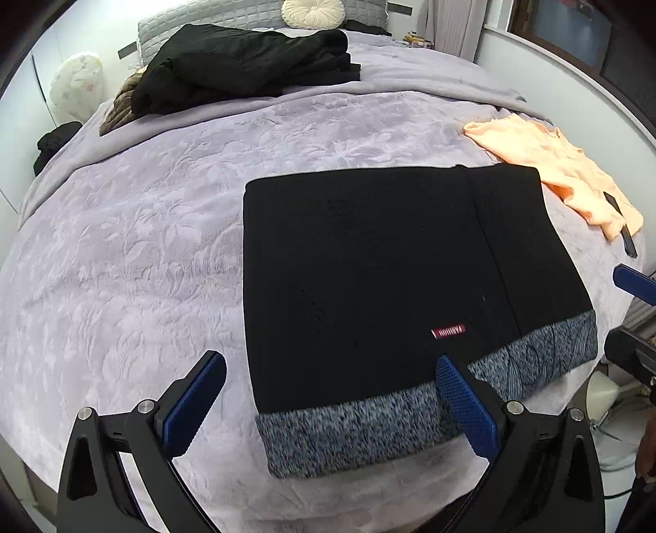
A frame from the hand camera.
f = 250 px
### Of point x=137, y=210 and point x=149, y=143, is the latter farther from the camera?
Yes.

### What distance is point x=115, y=261 from the camera at in inches?
Approximately 8 in.

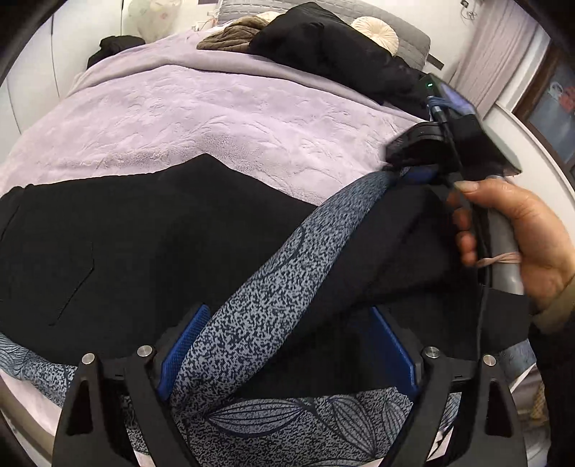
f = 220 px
### Of point x=424, y=101 and point x=214, y=258, is the latter farther from the camera?
No.

### What distance is point x=389, y=102 from the camera at in inches?
Approximately 17 in.

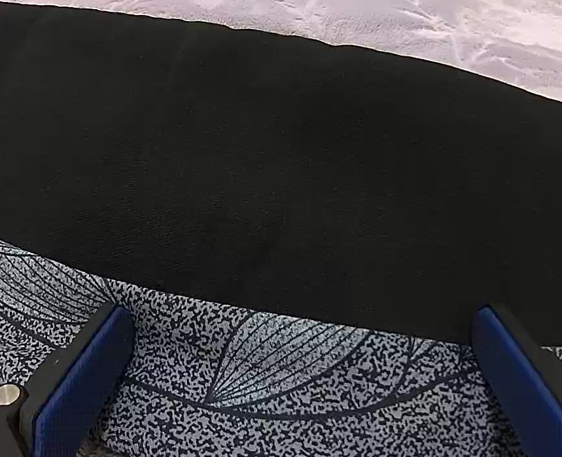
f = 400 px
### Of point x=4, y=353 and point x=178, y=132, is the latter farther from the camera?
Yes.

### What distance is point x=129, y=426 from the camera at in inches?
Approximately 4 in.

